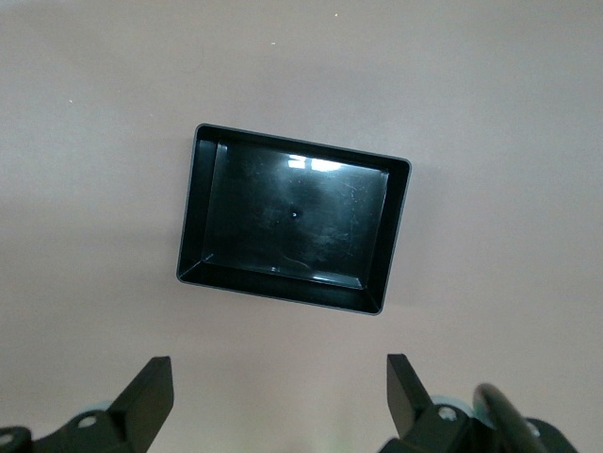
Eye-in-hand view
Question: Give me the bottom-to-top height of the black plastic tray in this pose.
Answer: approximately 77 mm

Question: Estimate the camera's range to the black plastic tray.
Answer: approximately 649 mm

